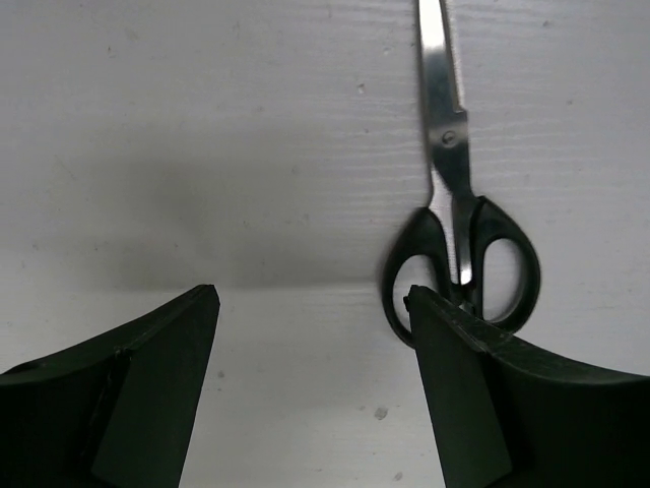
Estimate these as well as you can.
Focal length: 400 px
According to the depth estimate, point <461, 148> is 14.1 centimetres from the camera.
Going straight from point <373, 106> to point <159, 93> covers 7.3 centimetres.
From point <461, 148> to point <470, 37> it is 3.6 centimetres.
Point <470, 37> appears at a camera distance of 13.0 centimetres.
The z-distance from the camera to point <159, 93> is 13.3 centimetres.
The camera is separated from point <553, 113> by 14.0 centimetres.
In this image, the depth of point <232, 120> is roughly 13.7 centimetres.
